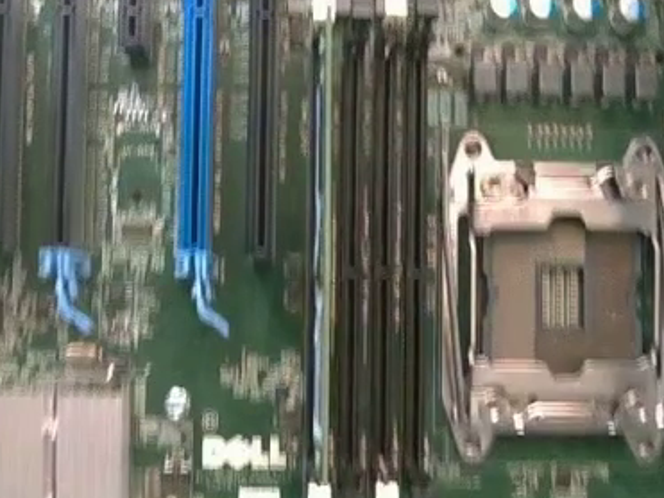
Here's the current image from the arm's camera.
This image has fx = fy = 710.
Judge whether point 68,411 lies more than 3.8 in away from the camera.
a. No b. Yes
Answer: b
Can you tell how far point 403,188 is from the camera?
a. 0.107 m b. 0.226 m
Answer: b
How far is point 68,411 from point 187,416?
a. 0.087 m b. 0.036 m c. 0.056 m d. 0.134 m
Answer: b
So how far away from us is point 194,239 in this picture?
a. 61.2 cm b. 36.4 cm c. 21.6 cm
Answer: c
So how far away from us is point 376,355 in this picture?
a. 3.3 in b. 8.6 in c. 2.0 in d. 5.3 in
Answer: b
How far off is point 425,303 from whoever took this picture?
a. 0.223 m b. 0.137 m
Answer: a
